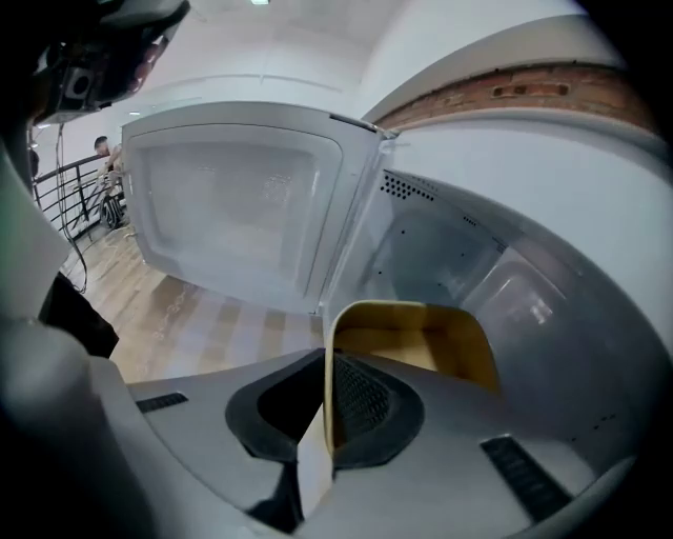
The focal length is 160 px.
Point (251, 371) is how far from the camera? Tell me briefly.
Estimated at 68 millimetres.

I need the actual distance from point (394, 345) to the yellow food container at (420, 342), not the on-screen one. Tell me briefly.
My estimate is 27 millimetres.

94 millimetres: is the yellow food container at (420, 342) farther than that from the camera?
yes

Distance of point (251, 371) relative to point (385, 321)? Tell me briefly.
Looks like 109 millimetres.

Tell me: point (447, 342) or point (272, 208), which is nearer the camera? Tell me briefly.
That would be point (447, 342).

Does point (308, 365) appear closer to the camera than point (394, 345) in this picture?
yes

